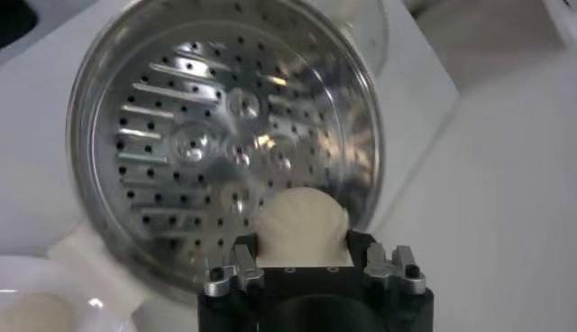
**Question:** Camera distance of pixel 54,158 (centimeters)? Leave out the unit.
**Answer:** 37.9

**Question:** The perforated tray at pixel 216,153 closer than 60cm to the lens? If something is missing from the image, reply absent.
**Answer:** yes

**Question:** At which pixel can you see a baozi, and how far away, in centimeters? If something is missing from the image, reply absent.
**Answer:** 300,225, 22.8cm

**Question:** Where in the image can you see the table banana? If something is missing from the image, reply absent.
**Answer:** absent

